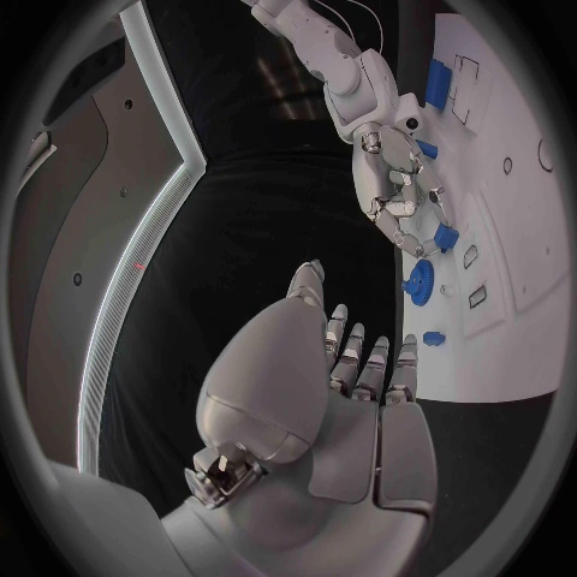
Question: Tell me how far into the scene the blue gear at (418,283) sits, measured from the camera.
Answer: 19.6 centimetres, roughly.

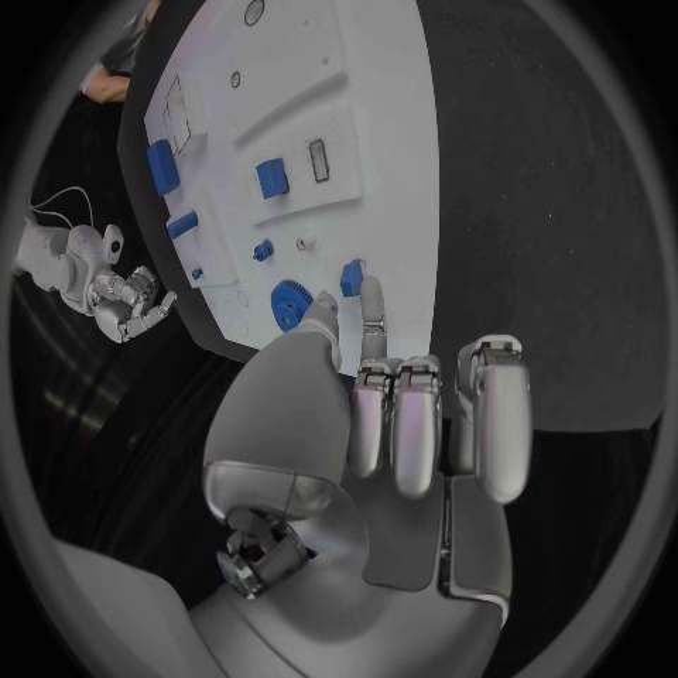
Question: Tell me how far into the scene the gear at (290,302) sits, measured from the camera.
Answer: 18.3 centimetres, roughly.

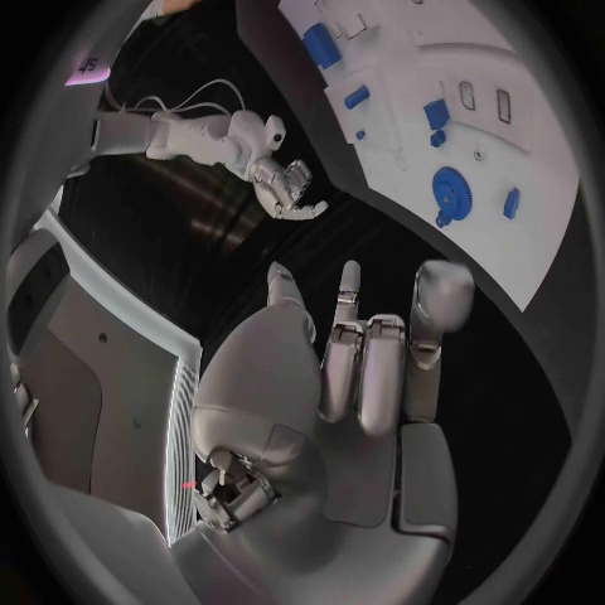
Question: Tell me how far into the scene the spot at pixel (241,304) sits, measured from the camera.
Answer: 135.5 centimetres, roughly.

